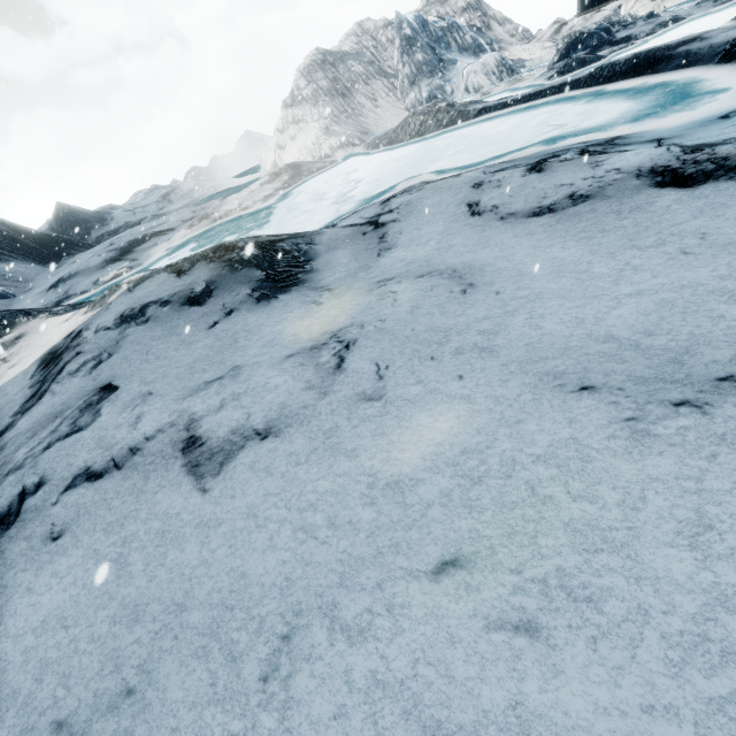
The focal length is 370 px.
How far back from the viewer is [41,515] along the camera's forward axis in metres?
3.17

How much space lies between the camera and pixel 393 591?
1.76 m

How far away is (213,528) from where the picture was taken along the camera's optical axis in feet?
8.18

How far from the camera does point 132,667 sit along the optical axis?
1.94 meters

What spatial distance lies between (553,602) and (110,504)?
3.26 metres

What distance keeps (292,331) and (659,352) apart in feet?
11.1

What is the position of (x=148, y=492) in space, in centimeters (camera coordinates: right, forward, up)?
(-177, 297, -101)

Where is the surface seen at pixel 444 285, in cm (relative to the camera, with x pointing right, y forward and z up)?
(83, 399, 89)

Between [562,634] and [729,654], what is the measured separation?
498 millimetres

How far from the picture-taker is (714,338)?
2312 millimetres

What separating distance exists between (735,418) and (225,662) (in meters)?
2.78

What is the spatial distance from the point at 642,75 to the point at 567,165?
293 inches

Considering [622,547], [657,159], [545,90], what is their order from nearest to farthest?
[622,547]
[657,159]
[545,90]

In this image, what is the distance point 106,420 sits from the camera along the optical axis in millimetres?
3938

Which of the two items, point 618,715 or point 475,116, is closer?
point 618,715

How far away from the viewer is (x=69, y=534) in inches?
116

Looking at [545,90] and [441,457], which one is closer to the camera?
[441,457]

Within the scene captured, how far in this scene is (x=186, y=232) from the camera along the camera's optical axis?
1627 cm

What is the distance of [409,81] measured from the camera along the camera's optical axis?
22891 millimetres

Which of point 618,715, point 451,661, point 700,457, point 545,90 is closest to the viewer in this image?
point 618,715

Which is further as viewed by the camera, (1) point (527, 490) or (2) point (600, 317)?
(2) point (600, 317)

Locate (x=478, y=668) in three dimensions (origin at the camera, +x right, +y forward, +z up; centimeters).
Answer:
(43, 142, -116)

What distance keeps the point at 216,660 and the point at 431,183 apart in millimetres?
7679
